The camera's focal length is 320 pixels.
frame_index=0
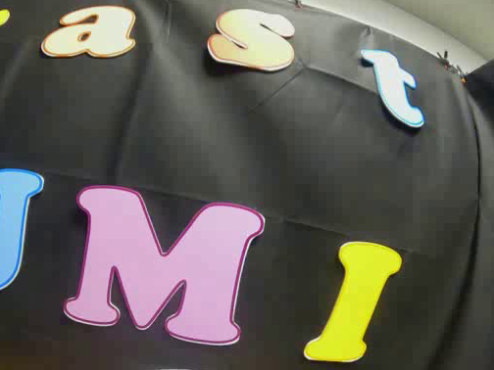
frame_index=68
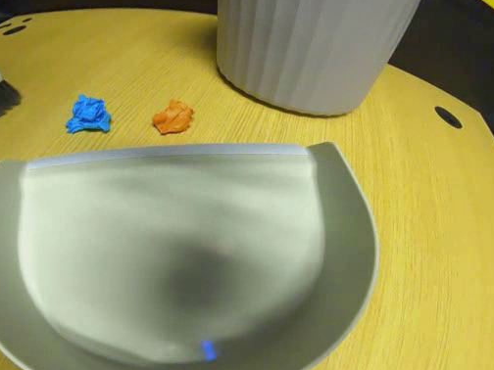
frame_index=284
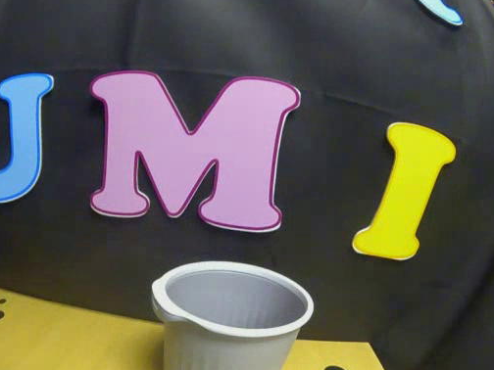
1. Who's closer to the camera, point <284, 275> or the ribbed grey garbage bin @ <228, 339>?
the ribbed grey garbage bin @ <228, 339>
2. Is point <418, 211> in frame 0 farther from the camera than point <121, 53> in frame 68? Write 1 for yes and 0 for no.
1
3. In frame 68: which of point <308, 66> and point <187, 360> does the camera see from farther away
point <308, 66>
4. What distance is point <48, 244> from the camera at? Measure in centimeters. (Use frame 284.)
57 cm
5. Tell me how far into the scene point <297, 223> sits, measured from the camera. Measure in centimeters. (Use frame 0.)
61 cm
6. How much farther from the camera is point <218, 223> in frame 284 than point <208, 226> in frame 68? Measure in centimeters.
39 cm
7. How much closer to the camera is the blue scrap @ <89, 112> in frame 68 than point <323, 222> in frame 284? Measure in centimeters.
30 cm
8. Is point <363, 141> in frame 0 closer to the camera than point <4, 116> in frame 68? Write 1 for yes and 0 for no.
0
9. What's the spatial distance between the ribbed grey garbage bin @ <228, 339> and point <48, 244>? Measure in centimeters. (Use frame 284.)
49 cm
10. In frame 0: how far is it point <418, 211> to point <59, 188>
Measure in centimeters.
80 cm
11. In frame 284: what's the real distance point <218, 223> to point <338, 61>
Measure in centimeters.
41 cm
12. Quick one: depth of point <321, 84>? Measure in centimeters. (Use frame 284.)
52 cm
